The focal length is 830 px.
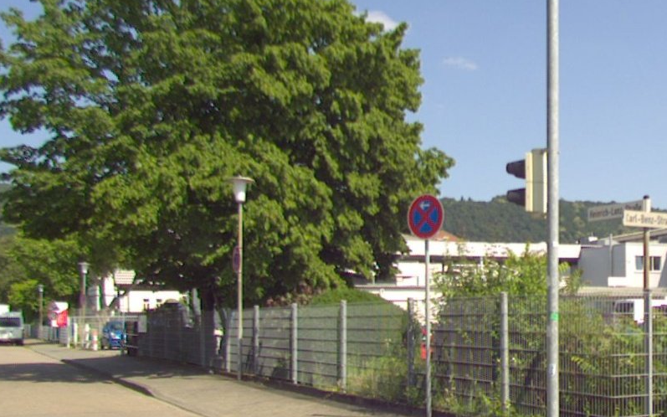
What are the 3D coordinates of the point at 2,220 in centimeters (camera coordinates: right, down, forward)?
(-833, 40, 2354)

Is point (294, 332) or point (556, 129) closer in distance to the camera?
point (556, 129)

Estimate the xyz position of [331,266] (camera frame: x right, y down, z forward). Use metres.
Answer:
(-0.01, 1.58, 23.72)

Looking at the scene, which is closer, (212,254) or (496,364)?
(496,364)

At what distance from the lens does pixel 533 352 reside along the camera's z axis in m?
10.3

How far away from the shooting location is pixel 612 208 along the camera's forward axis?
29.0 ft

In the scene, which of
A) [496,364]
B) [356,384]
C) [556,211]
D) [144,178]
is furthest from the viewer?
[144,178]

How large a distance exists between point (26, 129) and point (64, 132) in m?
0.84

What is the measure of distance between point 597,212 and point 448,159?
14921 mm

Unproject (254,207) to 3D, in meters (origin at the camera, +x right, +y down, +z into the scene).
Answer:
(-1.81, -0.01, 20.81)

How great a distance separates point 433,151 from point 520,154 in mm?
16529

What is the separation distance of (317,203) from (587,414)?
12.7m

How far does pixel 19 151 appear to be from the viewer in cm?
2341

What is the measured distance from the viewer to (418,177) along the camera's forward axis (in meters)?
24.2

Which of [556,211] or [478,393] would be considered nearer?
[556,211]

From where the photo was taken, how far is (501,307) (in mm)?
9510

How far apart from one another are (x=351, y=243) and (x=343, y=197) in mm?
2222

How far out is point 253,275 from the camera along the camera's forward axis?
2059 cm

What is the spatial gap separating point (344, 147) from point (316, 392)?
8520 millimetres

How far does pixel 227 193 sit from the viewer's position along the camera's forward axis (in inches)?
807

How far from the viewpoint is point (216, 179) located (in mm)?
20828

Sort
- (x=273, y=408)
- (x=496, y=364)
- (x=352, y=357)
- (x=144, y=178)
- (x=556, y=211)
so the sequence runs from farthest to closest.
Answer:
(x=144, y=178) → (x=352, y=357) → (x=273, y=408) → (x=496, y=364) → (x=556, y=211)

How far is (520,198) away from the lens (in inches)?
304
